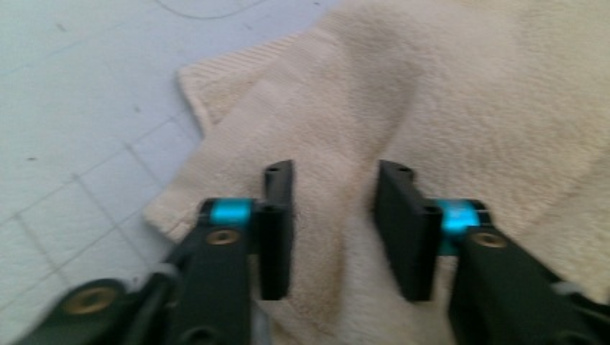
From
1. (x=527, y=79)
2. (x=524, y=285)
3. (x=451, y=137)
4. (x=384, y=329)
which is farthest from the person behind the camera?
(x=527, y=79)

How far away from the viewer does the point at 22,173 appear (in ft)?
0.353

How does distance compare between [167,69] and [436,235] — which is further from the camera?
[167,69]

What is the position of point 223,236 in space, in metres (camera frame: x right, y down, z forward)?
(-0.019, 0.015, 0.071)

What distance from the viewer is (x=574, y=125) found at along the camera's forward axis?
118 millimetres

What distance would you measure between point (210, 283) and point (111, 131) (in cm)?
9.3

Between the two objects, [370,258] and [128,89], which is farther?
[128,89]

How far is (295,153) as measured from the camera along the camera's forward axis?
0.108 metres

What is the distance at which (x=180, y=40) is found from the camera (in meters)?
0.145

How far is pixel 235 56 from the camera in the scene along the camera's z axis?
0.480 feet

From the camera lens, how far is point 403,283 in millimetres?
81

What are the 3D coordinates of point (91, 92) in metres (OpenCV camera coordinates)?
(-0.087, -0.032, 0.126)

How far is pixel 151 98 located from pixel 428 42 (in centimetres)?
12.1

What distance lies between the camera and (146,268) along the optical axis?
3.97 inches

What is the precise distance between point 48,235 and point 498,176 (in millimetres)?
150

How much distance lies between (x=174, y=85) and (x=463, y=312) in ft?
0.431

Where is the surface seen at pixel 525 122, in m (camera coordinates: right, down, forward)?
(0.083, -0.019, 0.116)

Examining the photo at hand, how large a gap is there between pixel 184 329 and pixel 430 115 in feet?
0.343

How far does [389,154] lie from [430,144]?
1.5 centimetres

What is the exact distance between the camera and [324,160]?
109 millimetres

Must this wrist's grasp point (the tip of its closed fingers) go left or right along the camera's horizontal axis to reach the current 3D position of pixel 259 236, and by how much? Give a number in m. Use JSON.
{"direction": "left", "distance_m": 0.021}

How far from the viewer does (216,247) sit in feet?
0.216

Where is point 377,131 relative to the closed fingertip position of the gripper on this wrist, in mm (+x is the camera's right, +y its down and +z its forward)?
(19, -24, 9)

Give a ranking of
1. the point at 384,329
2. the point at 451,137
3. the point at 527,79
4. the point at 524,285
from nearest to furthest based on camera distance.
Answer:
the point at 524,285 < the point at 384,329 < the point at 451,137 < the point at 527,79

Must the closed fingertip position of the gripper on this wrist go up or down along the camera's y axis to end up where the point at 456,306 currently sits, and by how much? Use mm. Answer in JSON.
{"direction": "down", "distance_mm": 23}

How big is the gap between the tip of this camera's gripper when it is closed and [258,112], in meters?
0.040

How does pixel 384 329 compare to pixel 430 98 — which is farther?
pixel 430 98
